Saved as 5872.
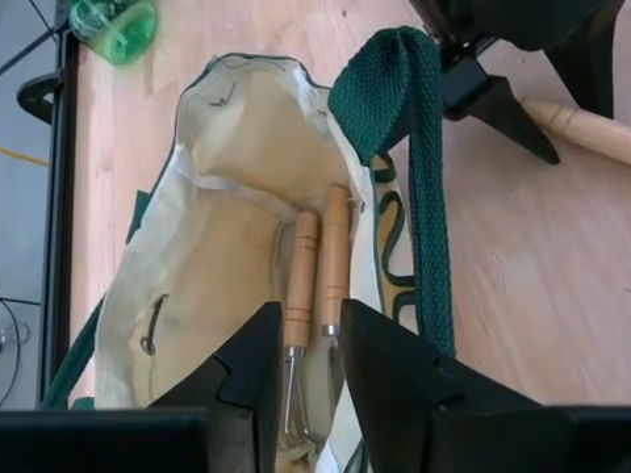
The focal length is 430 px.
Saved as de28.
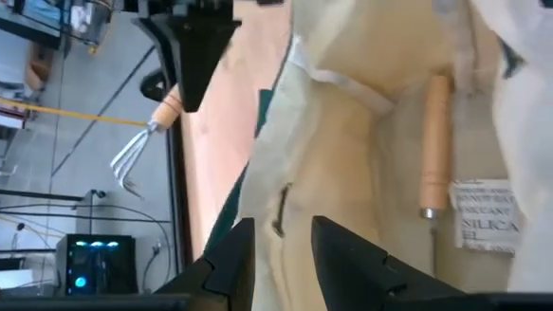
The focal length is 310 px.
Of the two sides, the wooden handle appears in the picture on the right.
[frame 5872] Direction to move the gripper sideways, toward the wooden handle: right.
